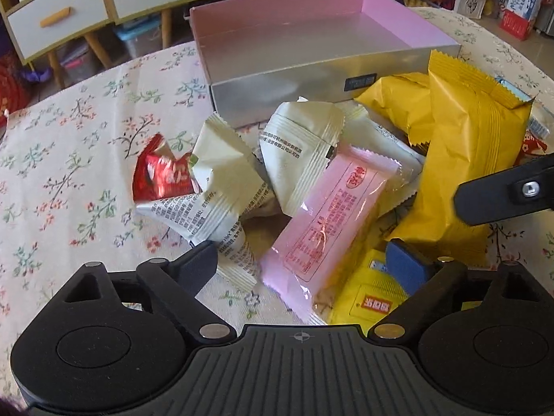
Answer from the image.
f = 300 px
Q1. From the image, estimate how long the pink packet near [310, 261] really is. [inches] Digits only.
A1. 3.8

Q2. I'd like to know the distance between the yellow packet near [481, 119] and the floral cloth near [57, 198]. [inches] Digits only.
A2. 12.0

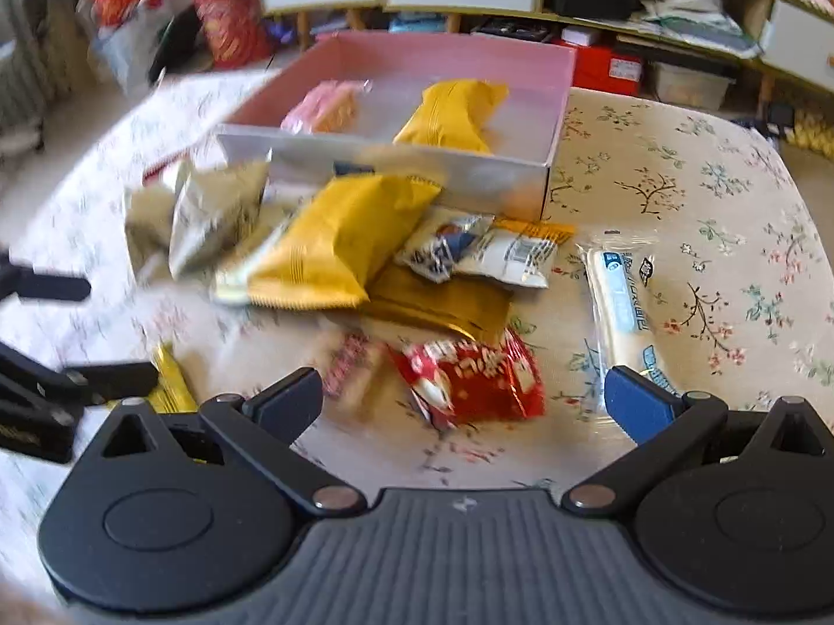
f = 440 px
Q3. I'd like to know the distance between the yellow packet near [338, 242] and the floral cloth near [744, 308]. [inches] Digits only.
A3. 9.1

